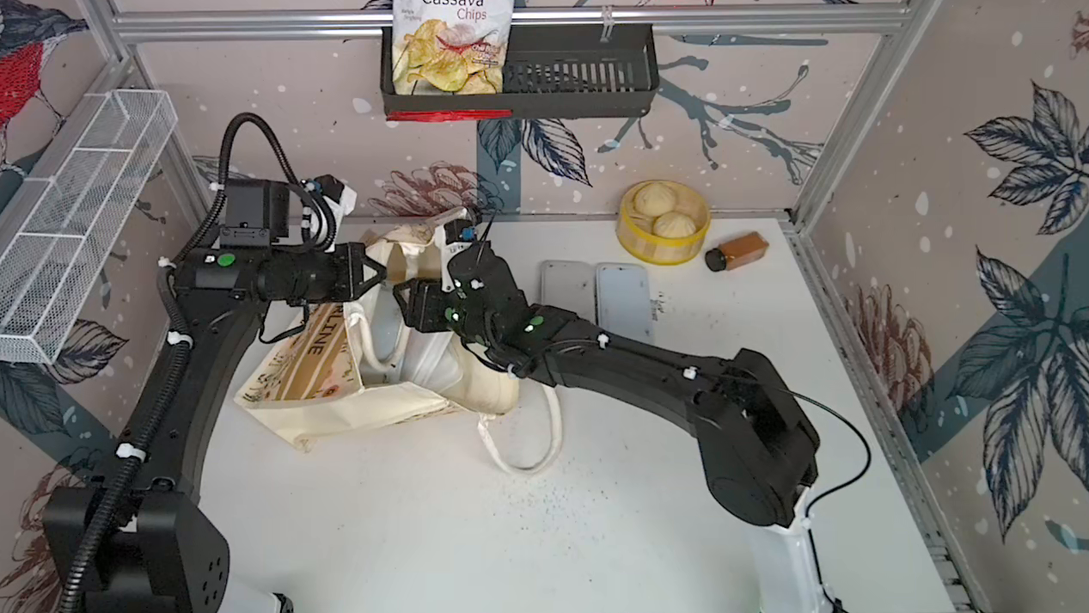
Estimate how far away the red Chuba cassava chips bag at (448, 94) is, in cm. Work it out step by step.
True span ≈ 15.7 cm
Opposite edges: (394, 94), (501, 95)
Span in the image = √((501 - 394)² + (95 - 94)²) = 107 px
Focal length ≈ 620 px
Depth = focal length × true span / span in the image = 620 × 15.7 / 107 = 91.0 cm
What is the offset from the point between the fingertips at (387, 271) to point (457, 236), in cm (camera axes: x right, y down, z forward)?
9.0, -4.5, -0.4
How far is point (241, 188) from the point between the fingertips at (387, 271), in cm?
23.1
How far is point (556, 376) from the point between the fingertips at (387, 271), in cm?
26.5
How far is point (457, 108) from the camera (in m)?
0.924
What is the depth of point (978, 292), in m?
0.825
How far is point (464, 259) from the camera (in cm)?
72.3
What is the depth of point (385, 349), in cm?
88.4
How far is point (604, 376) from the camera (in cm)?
61.0
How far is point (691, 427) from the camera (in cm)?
51.7
